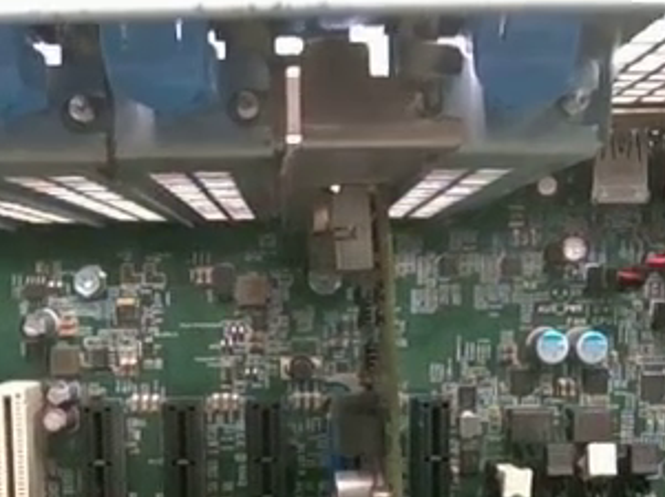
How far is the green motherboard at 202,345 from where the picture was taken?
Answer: It's roughly 21.6cm from the lens.
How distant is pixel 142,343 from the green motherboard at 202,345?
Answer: Looks like 1.5cm.
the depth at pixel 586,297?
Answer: 22.0cm from the camera.
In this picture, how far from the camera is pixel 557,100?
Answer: The camera is 11.0cm from pixel 557,100.
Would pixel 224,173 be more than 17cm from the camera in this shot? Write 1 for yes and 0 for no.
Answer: 0
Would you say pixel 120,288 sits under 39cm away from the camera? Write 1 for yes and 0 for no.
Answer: 1
